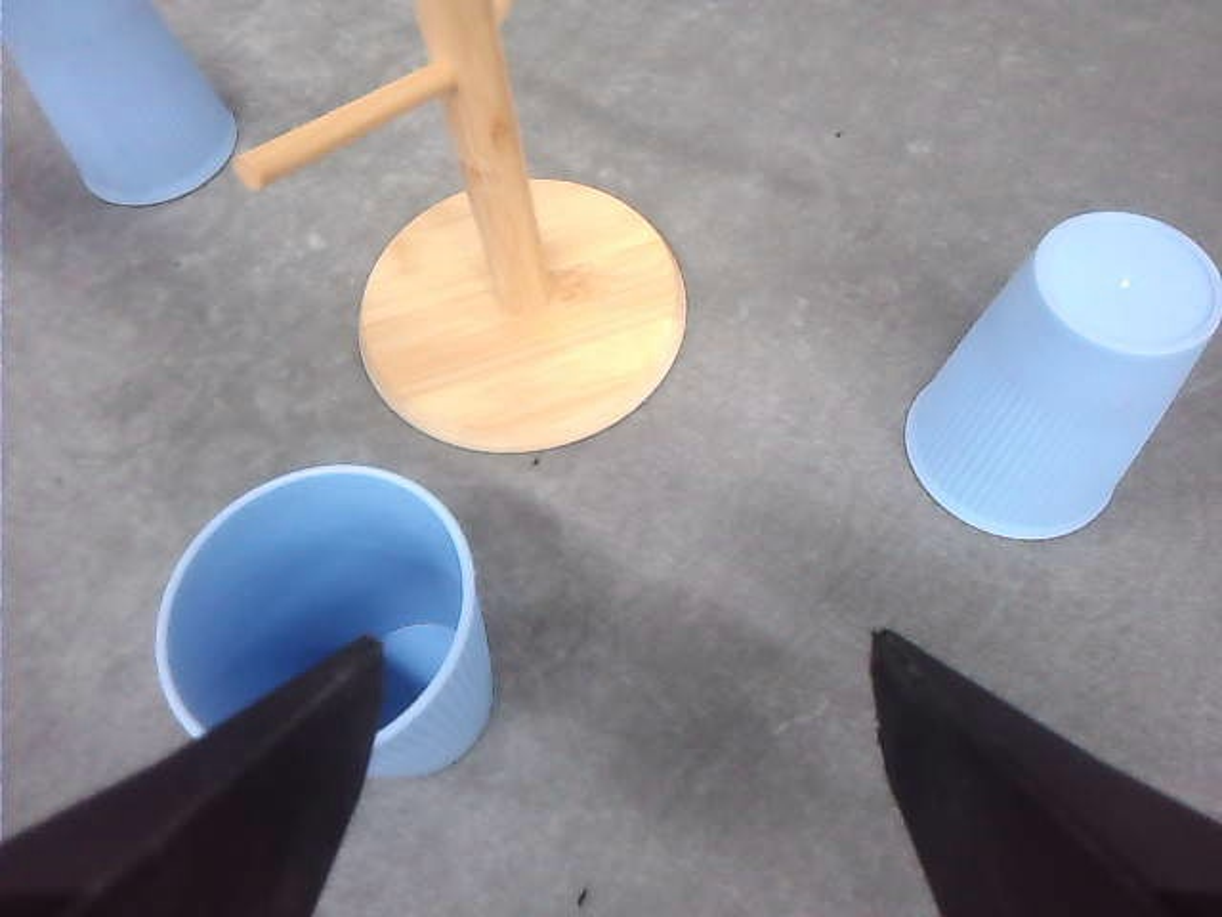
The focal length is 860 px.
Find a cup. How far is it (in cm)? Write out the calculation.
Pixel: (1024, 434)
Endpoints: (959, 517), (1183, 233)
Span in pixels = √((1183 - 959)² + (517 - 233)²) = 362 px
True span ≈ 12.5 cm
Depth = focal length · true span / span in pixels = 860 · 12.5 / 362 = 29.7 cm
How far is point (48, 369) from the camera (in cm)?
40.1
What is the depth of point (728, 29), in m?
0.494
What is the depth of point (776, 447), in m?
0.365
